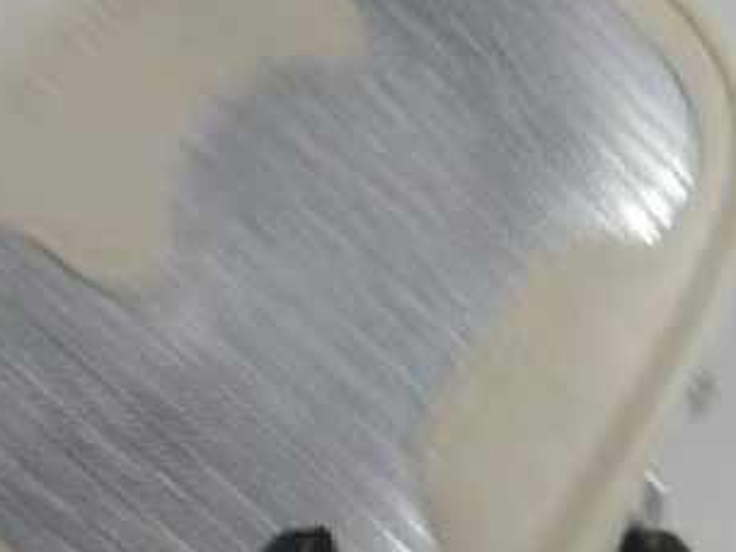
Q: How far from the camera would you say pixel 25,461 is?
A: 16.7 centimeters.
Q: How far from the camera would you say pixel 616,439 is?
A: 18.4 centimeters.
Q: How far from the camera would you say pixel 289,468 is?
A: 17.3 centimeters.
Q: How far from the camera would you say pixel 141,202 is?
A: 18.7 centimeters.
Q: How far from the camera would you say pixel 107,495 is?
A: 16.7 centimeters.
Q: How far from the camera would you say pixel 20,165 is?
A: 18.5 centimeters.
